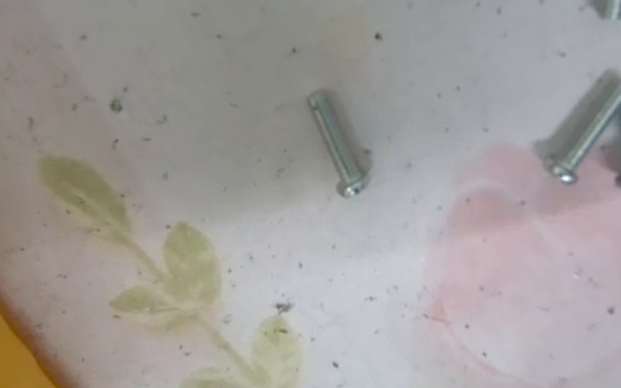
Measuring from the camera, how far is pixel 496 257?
126 millimetres

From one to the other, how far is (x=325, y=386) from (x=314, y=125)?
2.84 inches

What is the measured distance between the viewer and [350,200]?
0.125 m

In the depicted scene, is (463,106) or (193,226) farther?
(193,226)

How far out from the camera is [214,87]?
11.7 cm

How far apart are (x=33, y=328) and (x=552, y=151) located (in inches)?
5.51

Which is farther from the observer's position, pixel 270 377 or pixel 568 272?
pixel 270 377

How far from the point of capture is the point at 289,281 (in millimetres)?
138

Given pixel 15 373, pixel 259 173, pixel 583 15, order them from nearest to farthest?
pixel 583 15 < pixel 259 173 < pixel 15 373

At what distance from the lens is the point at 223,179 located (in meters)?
0.127

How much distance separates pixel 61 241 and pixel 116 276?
0.050 feet

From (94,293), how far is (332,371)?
0.213ft

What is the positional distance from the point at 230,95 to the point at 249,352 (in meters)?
0.068

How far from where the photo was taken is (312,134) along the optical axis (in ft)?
0.389

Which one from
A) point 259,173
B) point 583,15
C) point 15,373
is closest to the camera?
point 583,15

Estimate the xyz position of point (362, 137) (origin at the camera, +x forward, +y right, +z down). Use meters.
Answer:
(0.117, 0.012, -0.012)

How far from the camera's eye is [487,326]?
0.136m

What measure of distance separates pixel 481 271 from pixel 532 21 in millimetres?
56

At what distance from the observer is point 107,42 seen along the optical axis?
0.116 metres

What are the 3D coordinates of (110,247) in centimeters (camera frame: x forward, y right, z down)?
(14.0, -4.9, 1.2)

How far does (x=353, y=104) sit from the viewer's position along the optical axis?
0.114m

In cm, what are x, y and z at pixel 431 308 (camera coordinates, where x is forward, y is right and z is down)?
(13.6, 3.1, 2.6)
